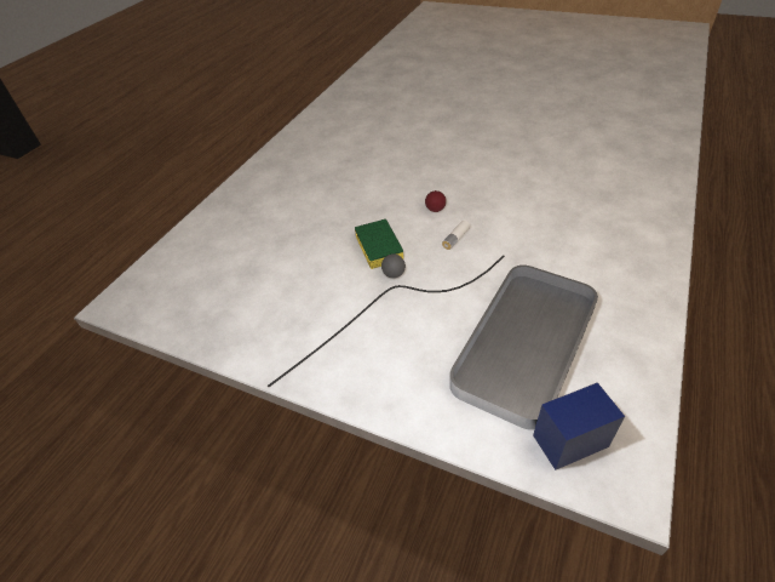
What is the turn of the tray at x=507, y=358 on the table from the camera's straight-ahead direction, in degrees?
35
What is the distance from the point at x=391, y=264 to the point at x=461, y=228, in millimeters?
173
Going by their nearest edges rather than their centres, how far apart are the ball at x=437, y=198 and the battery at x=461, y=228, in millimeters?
53
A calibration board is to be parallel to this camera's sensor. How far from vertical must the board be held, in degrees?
46
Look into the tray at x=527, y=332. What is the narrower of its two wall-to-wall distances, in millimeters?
138
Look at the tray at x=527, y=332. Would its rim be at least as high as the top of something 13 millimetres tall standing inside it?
yes
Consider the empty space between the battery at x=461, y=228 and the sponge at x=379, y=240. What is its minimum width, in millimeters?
78
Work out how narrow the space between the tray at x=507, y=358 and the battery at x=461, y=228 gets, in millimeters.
125
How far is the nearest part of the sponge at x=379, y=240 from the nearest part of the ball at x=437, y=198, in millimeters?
92
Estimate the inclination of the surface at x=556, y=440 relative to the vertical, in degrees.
0
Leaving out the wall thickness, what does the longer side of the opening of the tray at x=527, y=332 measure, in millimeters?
272
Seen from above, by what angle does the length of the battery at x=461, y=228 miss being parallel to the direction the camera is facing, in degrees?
40
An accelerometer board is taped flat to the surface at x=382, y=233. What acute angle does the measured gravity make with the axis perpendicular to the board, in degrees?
0
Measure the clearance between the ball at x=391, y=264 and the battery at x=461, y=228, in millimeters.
92
